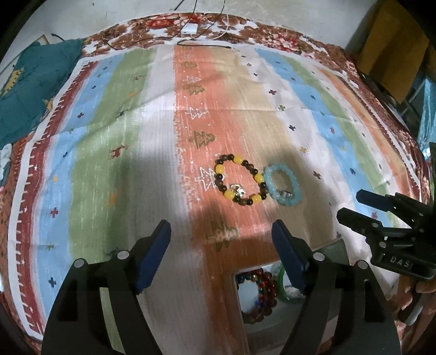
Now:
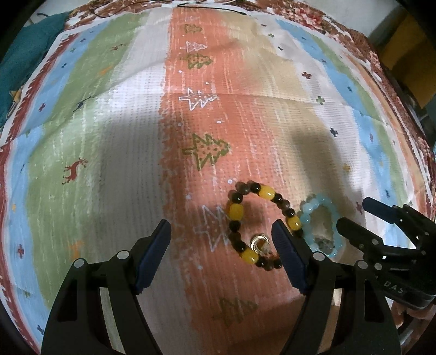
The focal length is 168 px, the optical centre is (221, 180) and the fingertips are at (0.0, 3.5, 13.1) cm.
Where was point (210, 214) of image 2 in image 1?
[204, 172]
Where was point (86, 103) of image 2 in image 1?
[126, 113]
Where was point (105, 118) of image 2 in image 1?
[139, 123]
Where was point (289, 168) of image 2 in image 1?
[253, 148]
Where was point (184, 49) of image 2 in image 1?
[185, 81]
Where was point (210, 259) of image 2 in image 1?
[204, 194]
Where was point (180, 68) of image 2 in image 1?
[184, 94]
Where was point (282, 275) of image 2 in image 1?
[254, 212]
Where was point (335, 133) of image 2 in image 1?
[294, 128]
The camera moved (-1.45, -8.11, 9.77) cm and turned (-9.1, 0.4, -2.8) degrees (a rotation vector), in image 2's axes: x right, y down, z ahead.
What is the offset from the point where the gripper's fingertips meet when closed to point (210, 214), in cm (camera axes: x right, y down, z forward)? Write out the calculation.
In image 1: (204, 172)
Lens distortion: small
Without the rotation = (204, 172) rotated by (9.1, -0.4, 2.8) degrees = (204, 144)
Parallax in y = 144 - 214 = -70 px
Pixels from centre = 144 - 180 = -36 px
Depth = (focal length × move down - pixels from centre × move ahead) / parallax = (168 × (-8.11) - (-36) × 9.77) / (-70) = (-1362.48 - (-351.72)) / (-70) = -1010.76 / (-70) = 14.4 cm
Right of the camera = (x - centre x) × depth / focal length = (210 - 221) × 14.4 / 168 = -0.9 cm
Down from the camera = (y - centre y) × depth / focal length = (214 - 180) × 14.4 / 168 = 2.9 cm
Offset = (right, down, depth) - fingertips = (-0.9, 2.9, 14.4) - (0.0, 3.5, 13.1) = (-0.9, -0.6, 1.3) cm
If I closed now, would that point be between the fingertips? maybe
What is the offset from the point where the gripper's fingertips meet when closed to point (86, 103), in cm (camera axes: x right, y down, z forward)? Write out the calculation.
In image 1: (126, 113)
Lens distortion: too large to triangulate
Depth ≈ 12.9 cm
Right of the camera ≈ -15.3 cm
Down from the camera ≈ -8.7 cm
Offset = (right, down, depth) - fingertips = (-15.3, -8.7, 12.9) - (0.0, 3.5, 13.1) = (-15.3, -12.2, -0.2) cm
If I closed now, would that point be between the fingertips? no
